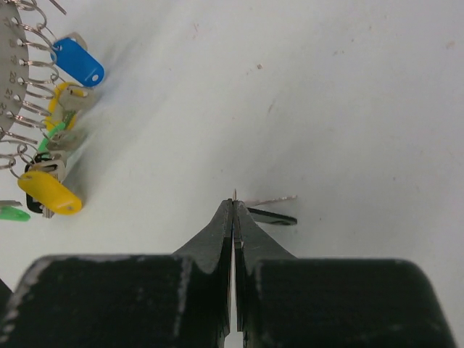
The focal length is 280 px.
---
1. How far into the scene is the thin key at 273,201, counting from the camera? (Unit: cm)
19.4cm
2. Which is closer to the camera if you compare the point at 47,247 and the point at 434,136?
the point at 434,136
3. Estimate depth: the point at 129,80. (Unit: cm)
24.5cm
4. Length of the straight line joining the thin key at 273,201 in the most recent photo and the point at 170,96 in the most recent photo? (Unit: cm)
12.1cm
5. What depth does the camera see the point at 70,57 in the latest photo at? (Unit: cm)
20.9cm
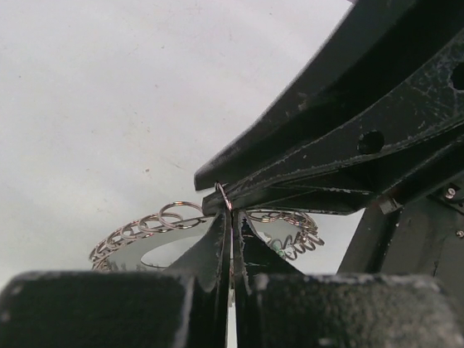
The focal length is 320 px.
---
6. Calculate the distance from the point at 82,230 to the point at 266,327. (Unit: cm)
34.6cm
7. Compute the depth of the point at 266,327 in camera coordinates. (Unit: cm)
3.4cm
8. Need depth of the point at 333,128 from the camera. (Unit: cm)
13.0cm
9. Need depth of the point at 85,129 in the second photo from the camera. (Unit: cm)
40.1cm
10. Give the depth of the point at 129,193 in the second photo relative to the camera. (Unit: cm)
36.7cm
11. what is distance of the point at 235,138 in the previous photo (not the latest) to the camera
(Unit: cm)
21.2cm
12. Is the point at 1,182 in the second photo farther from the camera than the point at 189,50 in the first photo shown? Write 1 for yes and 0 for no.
1
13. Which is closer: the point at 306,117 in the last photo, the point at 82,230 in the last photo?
the point at 306,117 in the last photo
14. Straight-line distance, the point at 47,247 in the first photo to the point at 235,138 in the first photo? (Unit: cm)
17.0cm
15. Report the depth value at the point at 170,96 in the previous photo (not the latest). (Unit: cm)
23.2cm
